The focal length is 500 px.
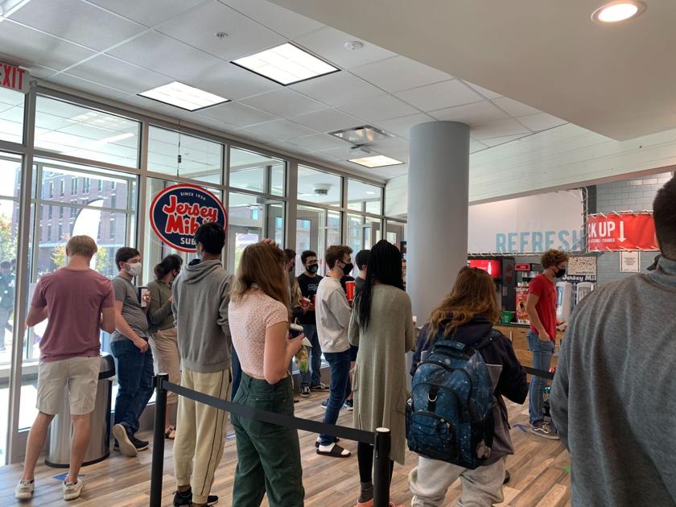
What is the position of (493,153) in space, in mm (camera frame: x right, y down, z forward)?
(1961, -1262, 6348)

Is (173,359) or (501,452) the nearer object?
(501,452)

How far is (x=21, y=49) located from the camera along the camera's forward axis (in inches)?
141

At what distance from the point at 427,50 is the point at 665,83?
1753 millimetres

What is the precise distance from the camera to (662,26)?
266 centimetres

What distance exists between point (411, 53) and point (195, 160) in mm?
3116

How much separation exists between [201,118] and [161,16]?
6.74 feet

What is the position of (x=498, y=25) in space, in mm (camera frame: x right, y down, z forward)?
(852, -1211, 2676)

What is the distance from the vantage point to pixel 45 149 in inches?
165

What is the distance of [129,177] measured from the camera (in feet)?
15.9

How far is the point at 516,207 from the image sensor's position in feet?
33.3

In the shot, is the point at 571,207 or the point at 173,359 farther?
the point at 571,207

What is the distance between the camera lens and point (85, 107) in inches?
177

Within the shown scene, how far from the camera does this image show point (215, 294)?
2795 mm

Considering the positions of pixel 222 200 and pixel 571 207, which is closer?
pixel 222 200

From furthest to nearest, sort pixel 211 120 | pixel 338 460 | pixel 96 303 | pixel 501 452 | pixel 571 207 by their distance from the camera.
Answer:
pixel 571 207 > pixel 211 120 > pixel 338 460 > pixel 96 303 > pixel 501 452

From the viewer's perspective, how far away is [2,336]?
4.26 metres

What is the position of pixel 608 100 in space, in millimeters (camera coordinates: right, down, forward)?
(2031, -1144, 3781)

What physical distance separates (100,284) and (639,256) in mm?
8652

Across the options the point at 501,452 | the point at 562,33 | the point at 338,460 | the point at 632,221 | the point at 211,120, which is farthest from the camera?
the point at 632,221

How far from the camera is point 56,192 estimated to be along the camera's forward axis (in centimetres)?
443

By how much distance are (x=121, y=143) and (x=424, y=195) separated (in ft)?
10.1

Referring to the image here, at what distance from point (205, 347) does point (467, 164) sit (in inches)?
148
